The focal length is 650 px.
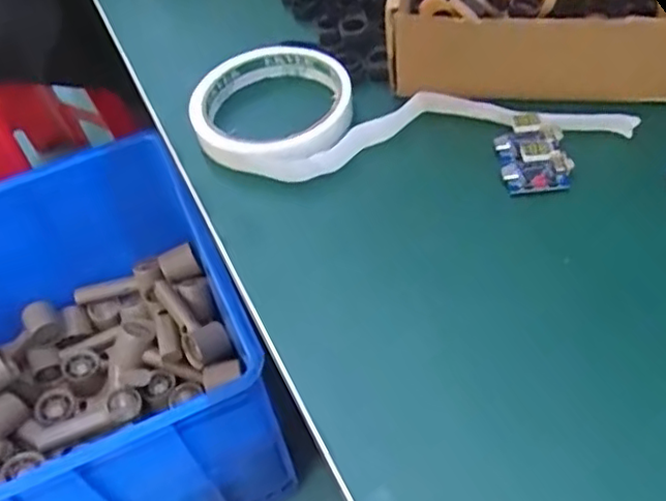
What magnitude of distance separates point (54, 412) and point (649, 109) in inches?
36.48

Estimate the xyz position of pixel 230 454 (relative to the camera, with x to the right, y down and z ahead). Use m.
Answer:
(-0.122, 0.243, 0.776)

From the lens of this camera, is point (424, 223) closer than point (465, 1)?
Yes

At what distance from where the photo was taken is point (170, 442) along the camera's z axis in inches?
27.65

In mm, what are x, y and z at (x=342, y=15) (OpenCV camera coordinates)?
(6, -148, 411)

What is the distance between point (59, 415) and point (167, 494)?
1.000 feet

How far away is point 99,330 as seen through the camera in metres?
1.083

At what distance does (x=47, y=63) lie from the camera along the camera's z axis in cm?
90.4

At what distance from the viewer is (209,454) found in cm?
75.7

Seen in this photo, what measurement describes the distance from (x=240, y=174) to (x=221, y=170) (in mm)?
12

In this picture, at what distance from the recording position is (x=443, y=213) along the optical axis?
0.342m

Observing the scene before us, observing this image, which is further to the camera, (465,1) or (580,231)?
(465,1)

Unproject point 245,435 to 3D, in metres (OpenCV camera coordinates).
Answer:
(-0.103, 0.218, 0.769)

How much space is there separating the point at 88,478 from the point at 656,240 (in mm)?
606

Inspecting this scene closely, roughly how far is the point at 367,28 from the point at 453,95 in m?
0.081

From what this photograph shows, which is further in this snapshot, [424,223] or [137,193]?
[137,193]

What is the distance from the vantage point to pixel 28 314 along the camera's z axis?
1038 mm

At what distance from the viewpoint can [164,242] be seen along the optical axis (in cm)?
104.7

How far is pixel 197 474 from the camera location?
77.5 centimetres

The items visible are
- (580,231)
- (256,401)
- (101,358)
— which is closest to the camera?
(580,231)

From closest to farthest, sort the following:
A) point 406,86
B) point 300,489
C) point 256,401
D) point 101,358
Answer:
point 406,86 → point 256,401 → point 300,489 → point 101,358

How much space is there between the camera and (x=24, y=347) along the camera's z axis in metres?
1.023

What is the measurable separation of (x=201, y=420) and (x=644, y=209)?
530 mm
